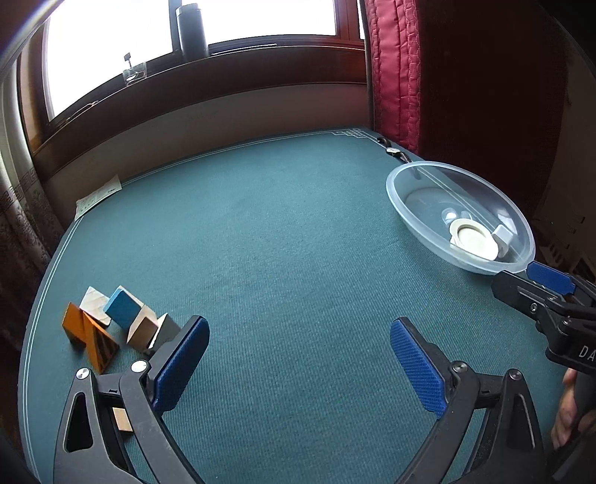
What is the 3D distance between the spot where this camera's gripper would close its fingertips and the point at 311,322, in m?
0.056

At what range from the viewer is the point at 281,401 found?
0.448 feet

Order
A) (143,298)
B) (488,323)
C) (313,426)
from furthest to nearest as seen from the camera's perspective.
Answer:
(143,298), (488,323), (313,426)

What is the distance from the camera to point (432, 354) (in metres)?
0.074

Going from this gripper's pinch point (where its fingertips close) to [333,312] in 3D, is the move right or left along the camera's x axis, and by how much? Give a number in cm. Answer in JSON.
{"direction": "right", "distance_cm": 2.9}

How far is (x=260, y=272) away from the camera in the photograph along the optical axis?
0.720 ft

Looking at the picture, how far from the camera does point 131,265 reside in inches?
9.29

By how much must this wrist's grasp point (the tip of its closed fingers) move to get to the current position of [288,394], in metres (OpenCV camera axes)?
(-0.006, 0.066, 0.010)

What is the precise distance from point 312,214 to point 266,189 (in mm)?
94

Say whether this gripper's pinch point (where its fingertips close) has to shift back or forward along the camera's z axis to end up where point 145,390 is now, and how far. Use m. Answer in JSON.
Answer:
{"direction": "back", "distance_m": 0.076}

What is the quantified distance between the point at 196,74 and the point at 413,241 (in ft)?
1.880

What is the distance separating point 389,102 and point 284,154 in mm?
282

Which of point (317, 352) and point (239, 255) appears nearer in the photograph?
point (317, 352)

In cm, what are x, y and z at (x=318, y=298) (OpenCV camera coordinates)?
(1.7, 4.0, 19.7)

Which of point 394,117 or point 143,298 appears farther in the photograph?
point 394,117

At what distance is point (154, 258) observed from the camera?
0.242 meters

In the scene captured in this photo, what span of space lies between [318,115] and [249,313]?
552 millimetres

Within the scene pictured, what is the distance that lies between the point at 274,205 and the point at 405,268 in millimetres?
180

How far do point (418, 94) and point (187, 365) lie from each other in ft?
1.705

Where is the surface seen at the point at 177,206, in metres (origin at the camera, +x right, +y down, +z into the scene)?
(-0.189, -0.072, 0.318)

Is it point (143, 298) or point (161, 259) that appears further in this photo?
point (161, 259)

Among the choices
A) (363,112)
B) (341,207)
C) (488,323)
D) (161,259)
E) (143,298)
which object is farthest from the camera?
(363,112)

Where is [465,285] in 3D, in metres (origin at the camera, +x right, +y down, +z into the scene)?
(0.172, 0.035, 0.188)

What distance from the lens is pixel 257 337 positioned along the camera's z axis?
6.81 inches

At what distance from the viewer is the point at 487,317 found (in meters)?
0.159

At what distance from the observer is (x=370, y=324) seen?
0.572ft

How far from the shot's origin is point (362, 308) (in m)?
0.185
